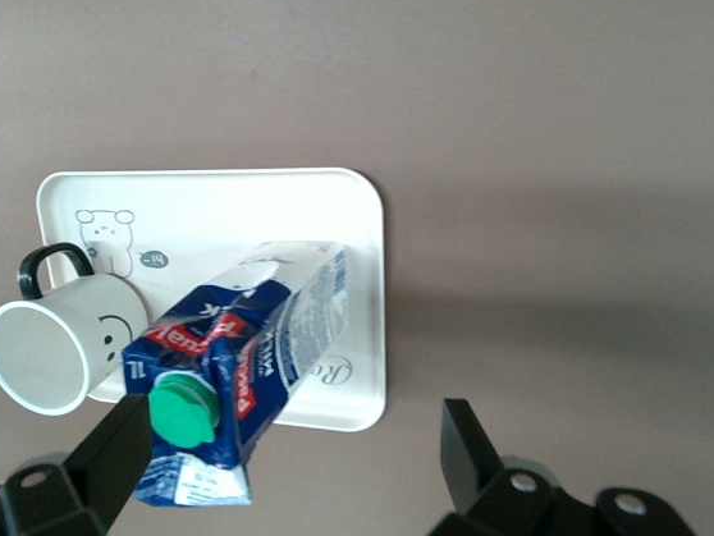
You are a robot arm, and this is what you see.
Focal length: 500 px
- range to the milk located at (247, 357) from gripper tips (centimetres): 7.3
